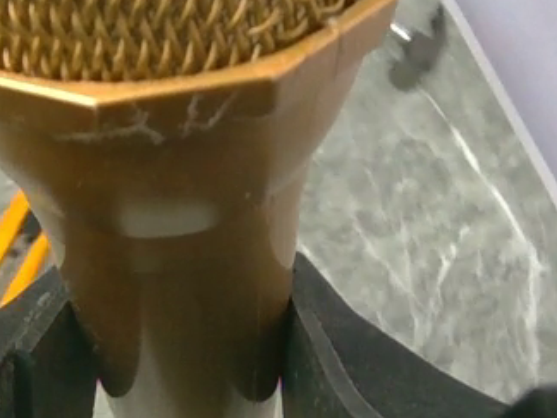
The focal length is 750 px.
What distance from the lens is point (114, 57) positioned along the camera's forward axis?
6.7 cm

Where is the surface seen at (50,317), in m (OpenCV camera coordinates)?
(-0.032, 0.015, 0.103)

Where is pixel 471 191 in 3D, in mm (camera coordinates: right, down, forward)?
(116, -11, 463)

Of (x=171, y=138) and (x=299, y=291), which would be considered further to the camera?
(x=299, y=291)

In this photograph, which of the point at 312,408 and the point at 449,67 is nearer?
the point at 312,408

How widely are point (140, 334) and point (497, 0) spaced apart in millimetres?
470

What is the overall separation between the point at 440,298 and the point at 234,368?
0.328 metres

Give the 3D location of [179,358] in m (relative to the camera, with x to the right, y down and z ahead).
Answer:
(-0.015, 0.023, 0.114)

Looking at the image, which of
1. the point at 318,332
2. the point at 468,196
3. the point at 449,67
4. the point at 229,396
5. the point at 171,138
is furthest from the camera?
the point at 449,67

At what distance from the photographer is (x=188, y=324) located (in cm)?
10.7

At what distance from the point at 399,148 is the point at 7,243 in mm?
237

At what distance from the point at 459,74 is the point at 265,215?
1.400ft

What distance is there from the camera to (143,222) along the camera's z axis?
8.4 cm

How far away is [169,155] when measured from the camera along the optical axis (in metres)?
0.073

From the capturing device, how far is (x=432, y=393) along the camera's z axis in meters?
0.080

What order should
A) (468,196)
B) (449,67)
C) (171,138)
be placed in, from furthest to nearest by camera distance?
(449,67) → (468,196) → (171,138)

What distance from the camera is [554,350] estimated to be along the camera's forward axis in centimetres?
43.7

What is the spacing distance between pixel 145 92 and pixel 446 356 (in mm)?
380

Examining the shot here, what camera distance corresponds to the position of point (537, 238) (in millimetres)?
461

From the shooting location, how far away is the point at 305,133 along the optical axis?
8.2cm

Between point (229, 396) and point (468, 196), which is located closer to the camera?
point (229, 396)

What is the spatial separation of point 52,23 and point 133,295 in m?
0.044

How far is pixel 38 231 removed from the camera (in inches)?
15.07
